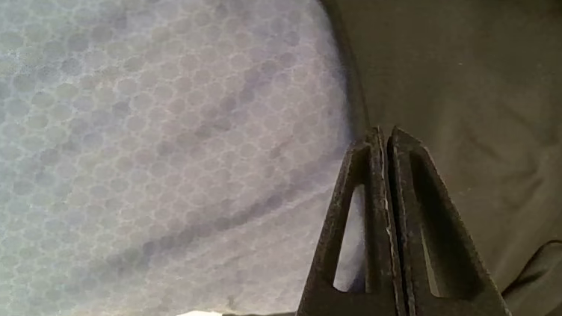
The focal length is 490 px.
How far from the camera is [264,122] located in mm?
209

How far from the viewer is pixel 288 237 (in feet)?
0.789

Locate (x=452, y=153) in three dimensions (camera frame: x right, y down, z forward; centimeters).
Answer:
(8.1, -0.2, 22.5)

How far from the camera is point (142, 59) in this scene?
0.608 ft

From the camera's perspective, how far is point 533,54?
0.229 meters

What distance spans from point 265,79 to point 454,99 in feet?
0.287

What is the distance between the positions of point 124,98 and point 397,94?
4.32 inches

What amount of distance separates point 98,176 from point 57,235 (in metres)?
0.030

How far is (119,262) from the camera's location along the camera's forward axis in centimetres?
21.9

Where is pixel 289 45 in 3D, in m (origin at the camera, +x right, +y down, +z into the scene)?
(0.004, -0.046, 0.202)

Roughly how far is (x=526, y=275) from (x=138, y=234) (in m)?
0.235

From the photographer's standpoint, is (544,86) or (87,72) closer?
(87,72)

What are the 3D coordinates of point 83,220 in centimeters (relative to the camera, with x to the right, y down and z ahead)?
(-7.7, 2.5, 20.4)

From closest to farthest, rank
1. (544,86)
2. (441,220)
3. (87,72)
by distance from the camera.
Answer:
1. (441,220)
2. (87,72)
3. (544,86)

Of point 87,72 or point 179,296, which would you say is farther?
point 179,296

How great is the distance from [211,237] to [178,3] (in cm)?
10.0

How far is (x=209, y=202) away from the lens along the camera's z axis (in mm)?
216

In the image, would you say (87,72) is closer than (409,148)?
No

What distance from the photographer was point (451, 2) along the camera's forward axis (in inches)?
8.21

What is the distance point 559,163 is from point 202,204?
0.631 feet

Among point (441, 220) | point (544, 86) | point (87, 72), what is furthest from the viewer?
point (544, 86)

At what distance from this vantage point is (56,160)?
7.50 inches

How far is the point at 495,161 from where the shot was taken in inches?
9.49
